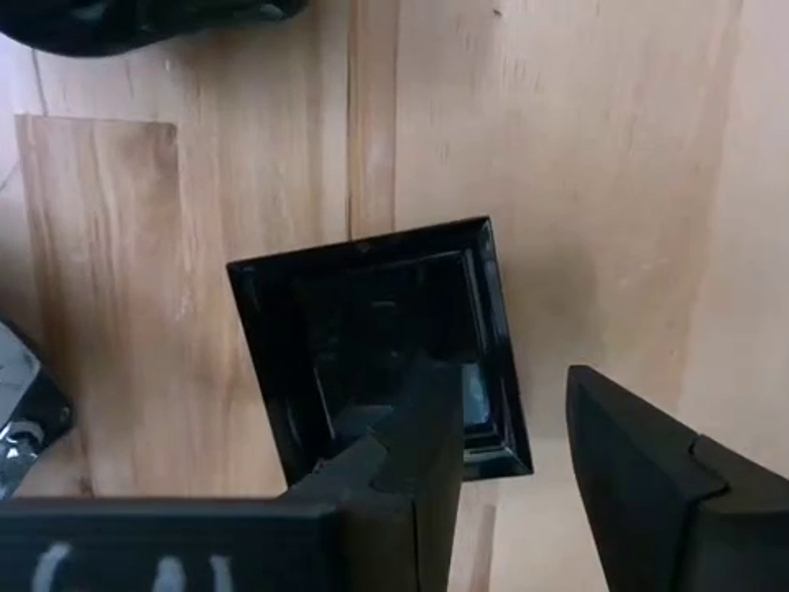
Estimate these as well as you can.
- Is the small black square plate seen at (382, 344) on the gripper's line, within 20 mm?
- No.
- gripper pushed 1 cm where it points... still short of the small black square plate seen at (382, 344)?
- Yes.
